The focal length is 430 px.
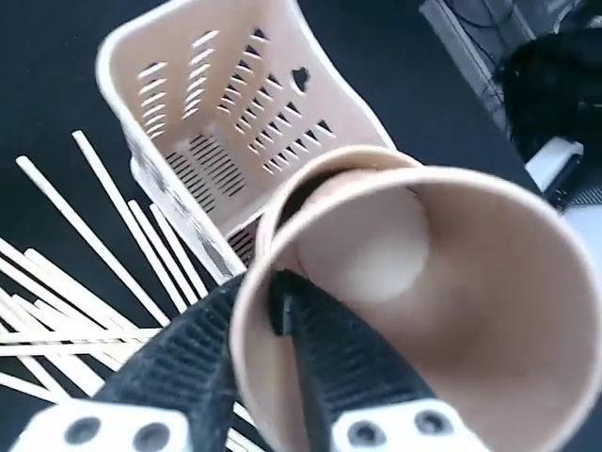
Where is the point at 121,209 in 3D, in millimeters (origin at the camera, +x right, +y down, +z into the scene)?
(-113, -8, 277)

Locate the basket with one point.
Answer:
(188, 113)

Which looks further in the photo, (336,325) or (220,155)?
(220,155)

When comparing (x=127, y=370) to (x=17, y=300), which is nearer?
(x=127, y=370)

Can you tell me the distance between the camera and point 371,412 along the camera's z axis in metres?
0.079

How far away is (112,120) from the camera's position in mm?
277

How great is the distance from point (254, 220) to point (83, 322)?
131mm

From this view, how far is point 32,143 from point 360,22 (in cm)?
25.2

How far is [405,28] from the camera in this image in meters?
0.353

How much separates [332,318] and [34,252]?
0.748ft

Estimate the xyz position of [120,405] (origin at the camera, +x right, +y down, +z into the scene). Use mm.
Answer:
(-32, 34, 79)

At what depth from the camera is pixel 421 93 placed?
35.2 centimetres

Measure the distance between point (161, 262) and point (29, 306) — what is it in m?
0.080

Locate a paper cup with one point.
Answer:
(414,282)

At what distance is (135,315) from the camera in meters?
0.277

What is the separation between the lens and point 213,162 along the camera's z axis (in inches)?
12.33

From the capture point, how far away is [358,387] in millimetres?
88

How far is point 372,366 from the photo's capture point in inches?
3.66

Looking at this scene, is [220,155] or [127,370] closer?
[127,370]
